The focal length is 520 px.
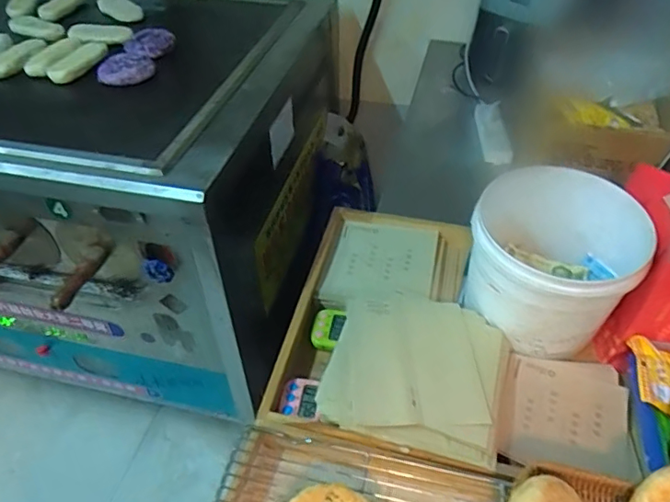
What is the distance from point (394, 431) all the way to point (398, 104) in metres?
1.29

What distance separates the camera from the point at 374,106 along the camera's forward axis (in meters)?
1.67

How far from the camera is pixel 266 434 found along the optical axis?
605mm

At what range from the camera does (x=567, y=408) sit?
65.2 centimetres

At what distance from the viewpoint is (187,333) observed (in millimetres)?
1101

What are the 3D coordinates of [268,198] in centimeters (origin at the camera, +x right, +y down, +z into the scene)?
(-15.5, -12.3, 119.5)

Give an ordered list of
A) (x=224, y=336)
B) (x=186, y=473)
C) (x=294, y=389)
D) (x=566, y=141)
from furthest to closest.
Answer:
(x=186, y=473) → (x=224, y=336) → (x=566, y=141) → (x=294, y=389)

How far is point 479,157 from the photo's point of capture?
1107mm

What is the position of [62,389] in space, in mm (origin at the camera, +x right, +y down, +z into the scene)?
(-780, 396, 1473)

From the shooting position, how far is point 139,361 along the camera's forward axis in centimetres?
125.5

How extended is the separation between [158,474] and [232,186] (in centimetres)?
85.7

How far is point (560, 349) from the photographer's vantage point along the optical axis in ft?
2.23

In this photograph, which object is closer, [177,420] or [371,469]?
[371,469]

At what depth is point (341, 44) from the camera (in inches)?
57.62

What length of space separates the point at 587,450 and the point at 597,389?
0.300 ft

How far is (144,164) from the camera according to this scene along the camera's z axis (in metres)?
0.85

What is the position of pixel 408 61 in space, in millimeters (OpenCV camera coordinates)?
(223, -579, 1570)

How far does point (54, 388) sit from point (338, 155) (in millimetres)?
1050

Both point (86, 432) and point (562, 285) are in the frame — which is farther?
point (86, 432)

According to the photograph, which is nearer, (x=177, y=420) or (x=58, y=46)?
(x=58, y=46)

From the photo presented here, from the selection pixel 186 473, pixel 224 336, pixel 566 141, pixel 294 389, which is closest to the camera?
pixel 294 389

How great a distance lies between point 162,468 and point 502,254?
120.0 centimetres

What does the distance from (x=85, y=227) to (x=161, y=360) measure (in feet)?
1.25
